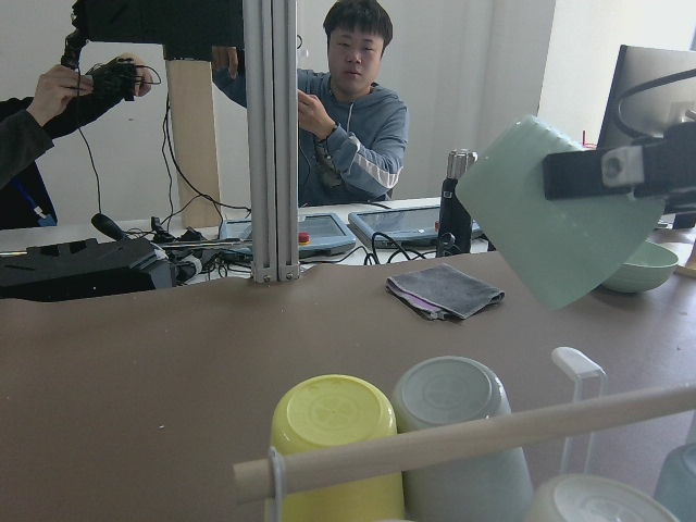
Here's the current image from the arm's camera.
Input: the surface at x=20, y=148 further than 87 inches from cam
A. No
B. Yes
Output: A. No
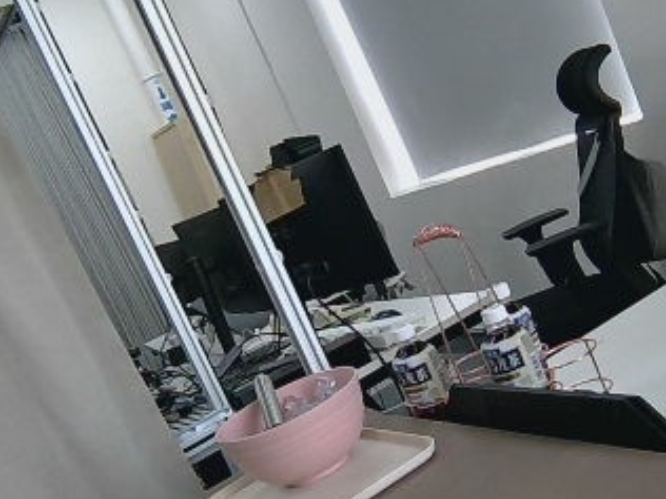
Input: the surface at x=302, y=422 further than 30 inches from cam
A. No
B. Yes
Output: B. Yes
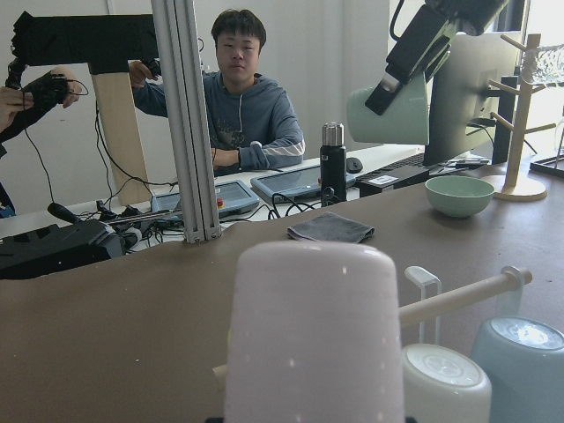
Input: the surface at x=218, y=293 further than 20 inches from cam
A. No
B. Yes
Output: B. Yes
